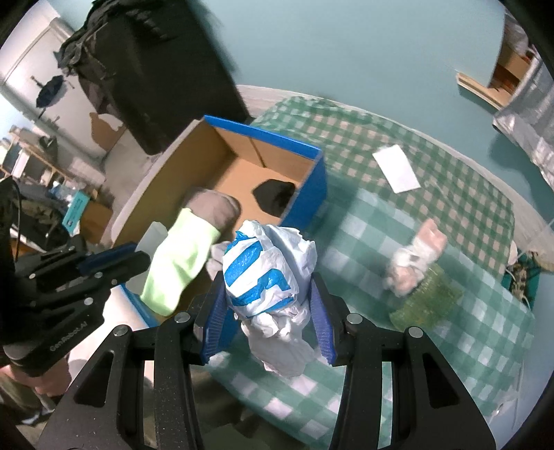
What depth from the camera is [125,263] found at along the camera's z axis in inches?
5.44

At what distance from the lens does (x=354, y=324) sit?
7.1 cm

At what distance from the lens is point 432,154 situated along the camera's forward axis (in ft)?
1.921

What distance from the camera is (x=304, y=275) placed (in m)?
0.108

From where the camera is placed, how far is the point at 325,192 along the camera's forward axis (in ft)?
1.052

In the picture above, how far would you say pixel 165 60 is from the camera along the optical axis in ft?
2.015

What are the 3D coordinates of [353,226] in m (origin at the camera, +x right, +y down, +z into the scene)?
(0.129, 0.004, 0.307)

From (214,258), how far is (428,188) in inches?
28.54

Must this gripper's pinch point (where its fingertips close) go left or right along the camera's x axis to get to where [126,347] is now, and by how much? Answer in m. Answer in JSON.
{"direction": "left", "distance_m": 0.051}

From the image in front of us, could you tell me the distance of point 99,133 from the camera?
1.895 m

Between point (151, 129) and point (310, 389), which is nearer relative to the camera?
point (310, 389)

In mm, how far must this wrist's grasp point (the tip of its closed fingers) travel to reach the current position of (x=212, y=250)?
200

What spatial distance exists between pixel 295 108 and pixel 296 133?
0.486 feet

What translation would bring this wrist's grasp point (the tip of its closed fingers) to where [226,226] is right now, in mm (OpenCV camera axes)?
(-69, -33, 221)

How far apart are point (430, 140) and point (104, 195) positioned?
264.3cm

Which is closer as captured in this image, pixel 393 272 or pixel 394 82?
pixel 393 272

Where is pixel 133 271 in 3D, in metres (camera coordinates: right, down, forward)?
(-0.108, 0.038, 0.144)

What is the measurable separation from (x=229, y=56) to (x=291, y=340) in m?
1.139

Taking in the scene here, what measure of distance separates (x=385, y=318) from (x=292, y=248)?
0.239 m

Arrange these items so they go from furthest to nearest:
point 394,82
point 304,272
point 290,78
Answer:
point 290,78 → point 394,82 → point 304,272

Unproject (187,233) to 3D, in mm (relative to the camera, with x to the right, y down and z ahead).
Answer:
(-131, 15, 331)

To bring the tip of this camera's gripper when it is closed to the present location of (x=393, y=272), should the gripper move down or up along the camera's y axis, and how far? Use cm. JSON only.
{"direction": "down", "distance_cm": 2.7}

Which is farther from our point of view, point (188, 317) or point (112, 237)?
point (112, 237)

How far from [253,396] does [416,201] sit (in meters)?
0.712

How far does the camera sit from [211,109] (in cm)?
96.9

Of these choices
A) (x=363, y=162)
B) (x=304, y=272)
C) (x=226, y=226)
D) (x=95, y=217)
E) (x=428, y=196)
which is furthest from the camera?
(x=95, y=217)

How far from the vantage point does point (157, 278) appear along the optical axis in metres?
0.282
